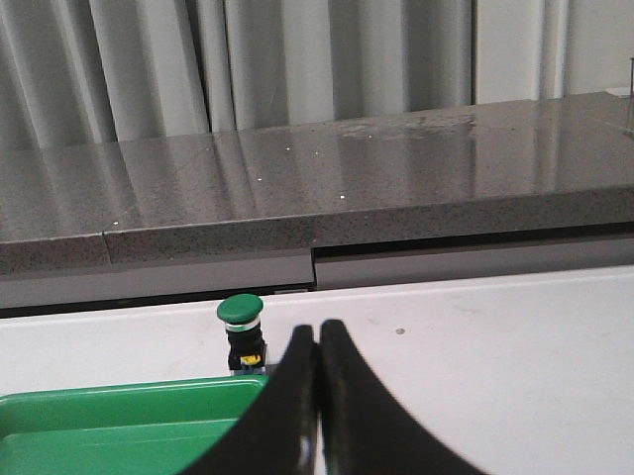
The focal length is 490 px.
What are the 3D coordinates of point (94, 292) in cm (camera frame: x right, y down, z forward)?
(-26.0, 7.9, 58.3)

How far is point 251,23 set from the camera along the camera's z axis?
1063 mm

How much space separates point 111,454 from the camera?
0.368 metres

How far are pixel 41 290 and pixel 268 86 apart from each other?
0.714m

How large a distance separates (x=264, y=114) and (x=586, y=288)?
826 mm

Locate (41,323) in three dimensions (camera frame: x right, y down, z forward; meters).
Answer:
(-0.314, 0.112, 0.567)

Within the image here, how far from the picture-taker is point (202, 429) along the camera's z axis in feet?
1.250

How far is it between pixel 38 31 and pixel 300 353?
1.259 meters

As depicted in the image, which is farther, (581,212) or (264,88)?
(264,88)

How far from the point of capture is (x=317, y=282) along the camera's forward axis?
57.2cm

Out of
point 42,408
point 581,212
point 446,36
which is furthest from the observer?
point 446,36

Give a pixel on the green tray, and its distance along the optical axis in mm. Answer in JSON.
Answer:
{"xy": [120, 410], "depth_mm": 393}

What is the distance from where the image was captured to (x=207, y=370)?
17.77 inches

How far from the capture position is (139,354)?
0.487 m

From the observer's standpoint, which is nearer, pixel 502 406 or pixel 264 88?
pixel 502 406

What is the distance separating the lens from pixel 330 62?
107.7cm

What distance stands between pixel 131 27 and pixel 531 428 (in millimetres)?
1098

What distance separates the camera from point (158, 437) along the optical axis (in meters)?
0.379
